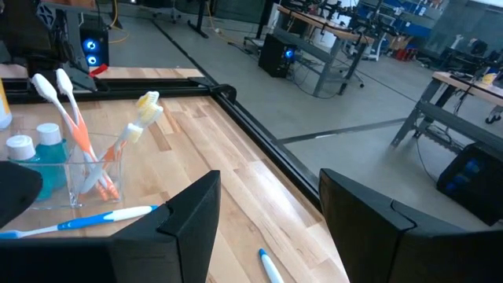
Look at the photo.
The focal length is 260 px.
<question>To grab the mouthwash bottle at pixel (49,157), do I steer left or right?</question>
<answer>left</answer>
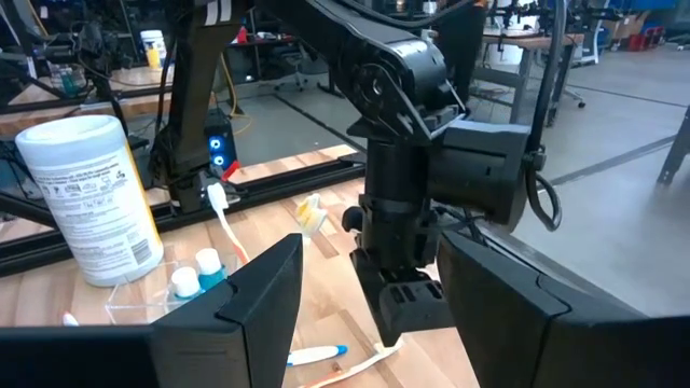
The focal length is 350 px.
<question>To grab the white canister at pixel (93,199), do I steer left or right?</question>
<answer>left</answer>
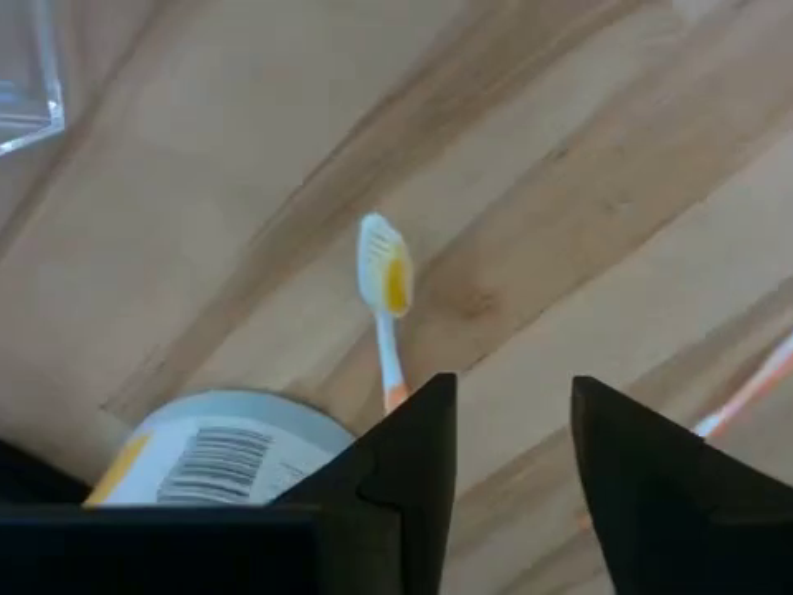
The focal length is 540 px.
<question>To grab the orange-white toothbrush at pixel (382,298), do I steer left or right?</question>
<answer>left</answer>
